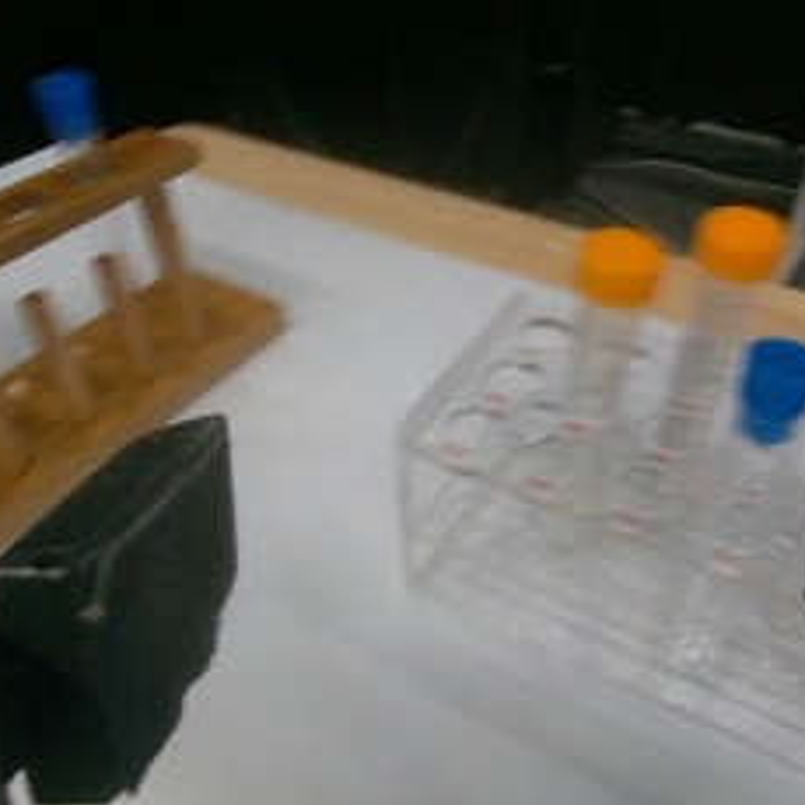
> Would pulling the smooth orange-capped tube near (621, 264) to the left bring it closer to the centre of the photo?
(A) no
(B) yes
B
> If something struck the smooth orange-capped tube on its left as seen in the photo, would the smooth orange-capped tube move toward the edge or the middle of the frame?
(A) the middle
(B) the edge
B
